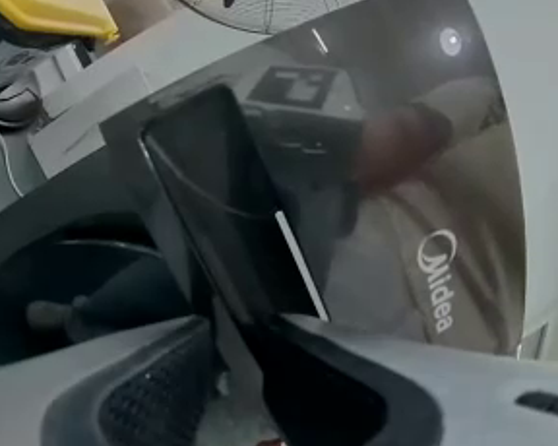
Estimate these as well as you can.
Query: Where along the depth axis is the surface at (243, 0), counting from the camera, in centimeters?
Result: 63.1 cm
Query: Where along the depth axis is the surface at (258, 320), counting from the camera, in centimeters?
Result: 11.3 cm
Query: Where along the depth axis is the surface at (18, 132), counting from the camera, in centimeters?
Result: 70.5 cm
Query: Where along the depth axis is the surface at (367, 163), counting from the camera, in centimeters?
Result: 11.4 cm
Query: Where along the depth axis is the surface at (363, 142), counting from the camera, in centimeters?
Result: 11.2 cm
